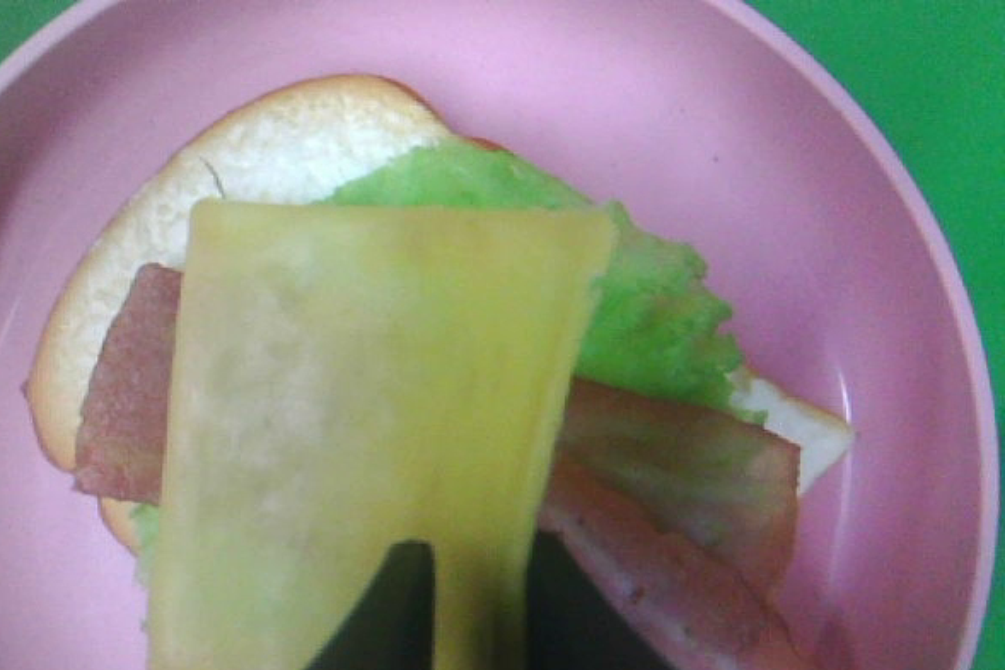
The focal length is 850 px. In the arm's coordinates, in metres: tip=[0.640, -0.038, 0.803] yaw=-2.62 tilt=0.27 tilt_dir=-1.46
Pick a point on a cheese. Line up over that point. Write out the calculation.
Cheese: pixel (357, 444)
Spot straight below the gripper: (460, 599)
Gap right in the picture ≈ -0.014 m
Gap up in the picture ≈ 0.021 m
Picture right, in the arm's axes = (cos(yaw), sin(yaw)) = (cos(-2.62), sin(-2.62)) = (-0.867, -0.498)
Picture up, in the arm's axes = (-sin(yaw), cos(yaw)) = (0.498, -0.867)
Move = gap right × picture right + gap up × picture up = -0.014 × (-0.867, -0.498) + 0.021 × (0.498, -0.867) = (0.023, -0.011) m
New position = tip + move = (0.640, -0.038) + (0.023, -0.011) = (0.663, -0.049) m
Length of the move = √(0.023² + (-0.011)²) = 0.025 m
Already lined up (within 0.02 m)? 0.025 ≥ 0.02, so no
